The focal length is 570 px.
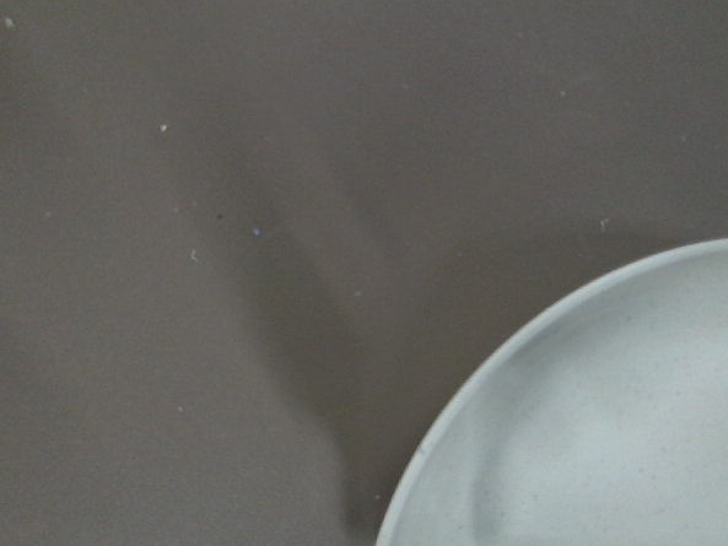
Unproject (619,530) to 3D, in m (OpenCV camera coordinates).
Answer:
(0.075, 0.075, 0.164)

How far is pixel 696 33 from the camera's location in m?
0.161

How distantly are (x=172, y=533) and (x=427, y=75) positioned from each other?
14.4 centimetres

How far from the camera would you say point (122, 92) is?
0.149 metres

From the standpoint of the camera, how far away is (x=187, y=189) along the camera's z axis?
15.2 centimetres

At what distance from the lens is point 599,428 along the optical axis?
162 mm

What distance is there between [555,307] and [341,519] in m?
0.085

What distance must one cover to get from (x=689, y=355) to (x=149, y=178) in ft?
0.518

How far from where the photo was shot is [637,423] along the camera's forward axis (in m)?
0.163

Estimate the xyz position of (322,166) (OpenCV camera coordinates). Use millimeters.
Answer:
(-11, -29, 155)

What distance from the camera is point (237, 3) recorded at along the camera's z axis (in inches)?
5.91

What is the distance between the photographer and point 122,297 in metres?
0.153

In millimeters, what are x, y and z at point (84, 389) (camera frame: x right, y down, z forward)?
(-75, 31, 154)

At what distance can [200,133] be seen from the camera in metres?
0.152

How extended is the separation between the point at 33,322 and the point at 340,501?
3.79 inches

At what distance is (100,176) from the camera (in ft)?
0.493

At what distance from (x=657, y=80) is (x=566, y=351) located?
81mm

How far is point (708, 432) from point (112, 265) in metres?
0.175
